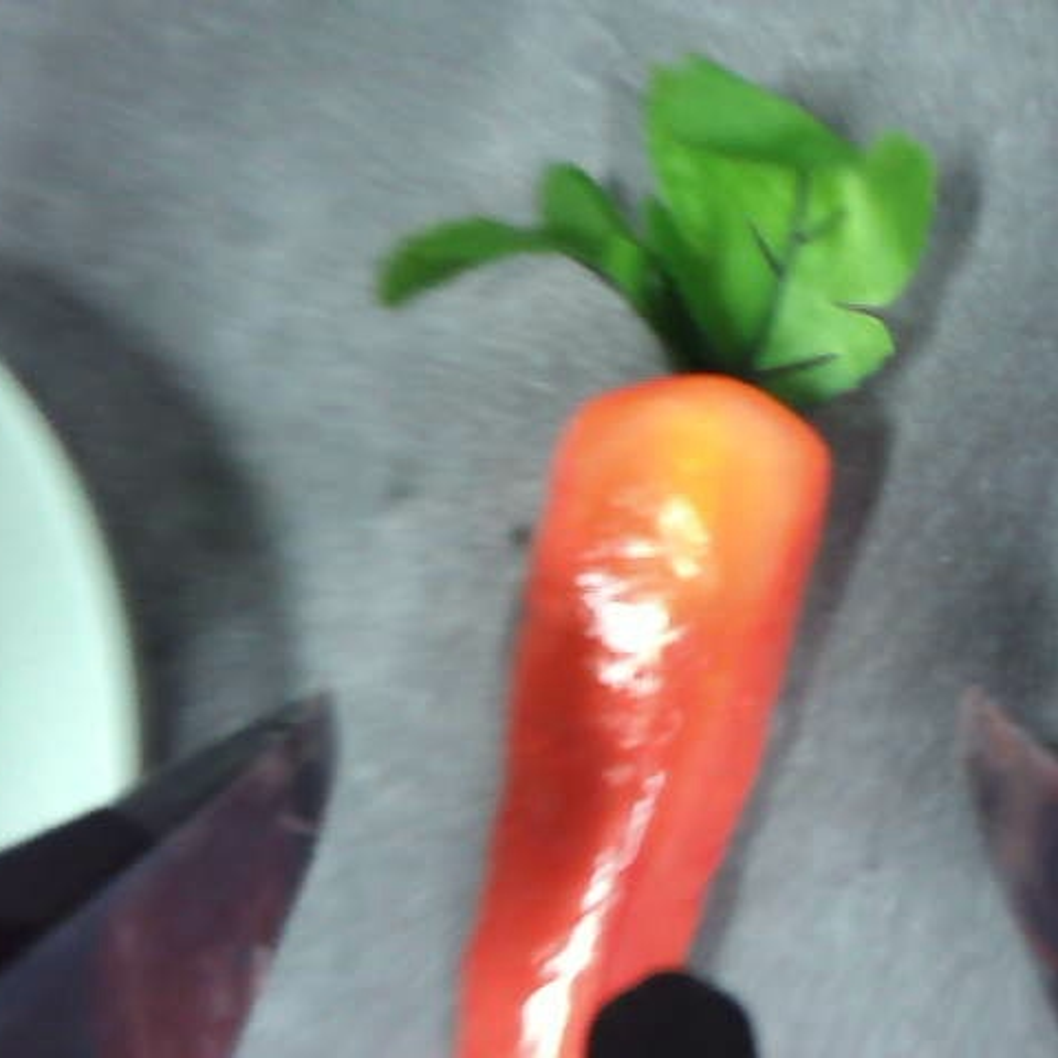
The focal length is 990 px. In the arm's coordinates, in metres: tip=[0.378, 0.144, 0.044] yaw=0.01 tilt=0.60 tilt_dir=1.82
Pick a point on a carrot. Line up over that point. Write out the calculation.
Carrot: pixel (649, 664)
Where the gripper would land: (653, 718)
Gap right in the image ≈ 0.001 m
Gap up in the image ≈ 0.007 m
Image right, in the arm's axes = (cos(yaw), sin(yaw)) = (cos(0.01), sin(0.01)) = (1.000, 0.010)
Image up, in the arm's axes = (-sin(yaw), cos(yaw)) = (-0.010, 1.000)
Move = gap right * image right + gap up * image up = 0.001 * (1.000, 0.010) + 0.007 * (-0.010, 1.000) = (0.001, 0.007) m
New position = tip + move = (0.378, 0.144) + (0.001, 0.007) = (0.379, 0.151) m
Distance to move = sqrt(0.001^2 + 0.007^2) = 0.007 m
Lined up already (within 0.02 m)? 0.007 < 0.02, so yes
